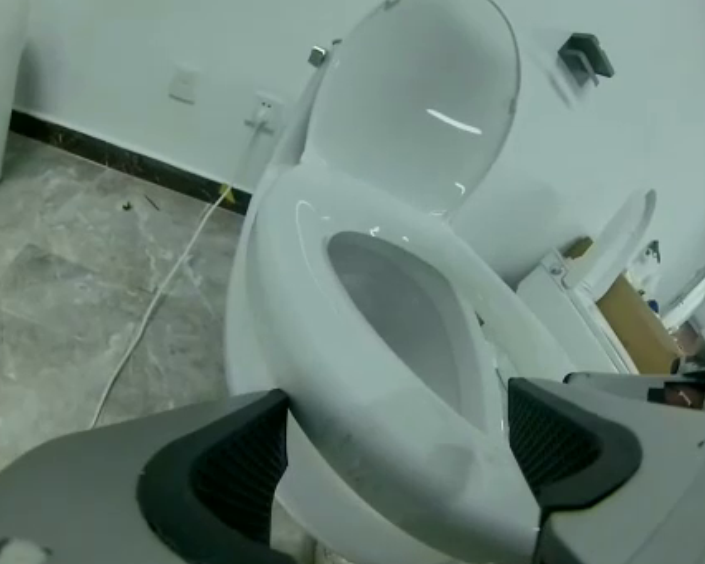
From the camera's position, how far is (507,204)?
2.738 feet

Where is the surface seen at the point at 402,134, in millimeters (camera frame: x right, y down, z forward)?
(80, -247, 370)

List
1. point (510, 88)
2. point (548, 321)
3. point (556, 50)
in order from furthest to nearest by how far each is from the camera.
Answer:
1. point (548, 321)
2. point (556, 50)
3. point (510, 88)

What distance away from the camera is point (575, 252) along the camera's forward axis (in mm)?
992

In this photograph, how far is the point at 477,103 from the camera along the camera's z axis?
0.342 metres

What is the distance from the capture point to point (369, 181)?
0.407 meters

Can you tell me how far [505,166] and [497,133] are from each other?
17.52 inches

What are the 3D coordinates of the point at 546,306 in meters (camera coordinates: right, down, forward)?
(0.726, 0.110, 0.776)

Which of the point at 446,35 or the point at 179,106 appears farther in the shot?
the point at 179,106

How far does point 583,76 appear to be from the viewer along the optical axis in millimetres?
443

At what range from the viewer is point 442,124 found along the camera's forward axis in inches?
14.33

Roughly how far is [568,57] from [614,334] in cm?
111.1

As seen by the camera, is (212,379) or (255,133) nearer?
(212,379)

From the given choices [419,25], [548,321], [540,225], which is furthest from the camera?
[540,225]

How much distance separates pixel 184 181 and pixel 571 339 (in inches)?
55.44

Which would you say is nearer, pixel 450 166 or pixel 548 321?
pixel 450 166

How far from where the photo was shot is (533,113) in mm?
570

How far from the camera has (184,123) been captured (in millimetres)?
591

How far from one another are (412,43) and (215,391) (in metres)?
0.722

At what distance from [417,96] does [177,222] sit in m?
0.729

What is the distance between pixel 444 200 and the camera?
44.6 cm

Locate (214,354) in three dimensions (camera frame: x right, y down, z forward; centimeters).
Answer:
(-30.5, 16.2, 52.3)

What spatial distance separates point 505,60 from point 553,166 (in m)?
0.645
